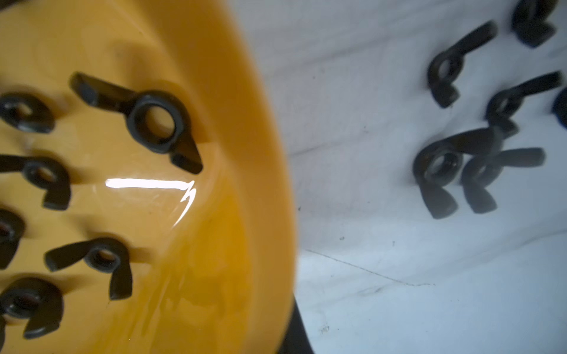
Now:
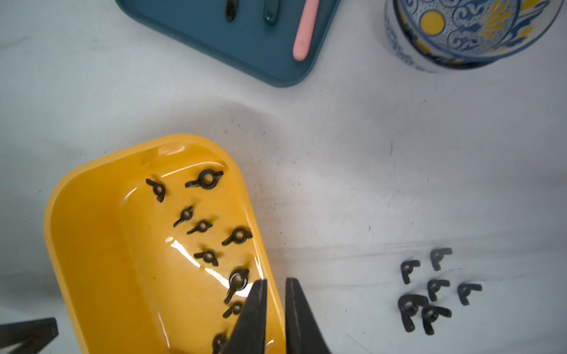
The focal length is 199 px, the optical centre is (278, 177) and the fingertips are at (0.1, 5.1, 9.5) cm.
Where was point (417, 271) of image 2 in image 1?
[471, 68]
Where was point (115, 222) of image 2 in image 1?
out of view
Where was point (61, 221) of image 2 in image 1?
out of view
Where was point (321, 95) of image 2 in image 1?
out of view
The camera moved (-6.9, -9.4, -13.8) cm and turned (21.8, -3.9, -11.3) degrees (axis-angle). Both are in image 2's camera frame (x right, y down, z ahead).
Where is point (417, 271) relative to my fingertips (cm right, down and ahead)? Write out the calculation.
Same point in image 1: (471, 68)
Lens distortion: small, but non-square pixels can throw off triangulation
Estimated depth ≈ 22.4 cm
Right of the camera ≈ 15.7 cm
Down from the camera ≈ 10.0 cm
From the fingertips = (right, down, depth) − fingertips = (15.7, 10.0, 22.4) − (0.1, 5.1, 9.5) = (15.6, 4.9, 12.9) cm
If I closed now, would that point be between the fingertips? no
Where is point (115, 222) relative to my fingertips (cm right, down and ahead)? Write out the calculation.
Same point in image 1: out of view, so can't triangulate
Estimated depth ≈ 21.2 cm
Right of the camera ≈ -17.5 cm
Down from the camera ≈ 4.5 cm
From the fingertips = (right, down, depth) − fingertips = (-17.5, 4.5, 21.2) − (0.1, 5.1, 9.5) = (-17.6, -0.6, 11.7) cm
If I closed now, would that point be between the fingertips? no
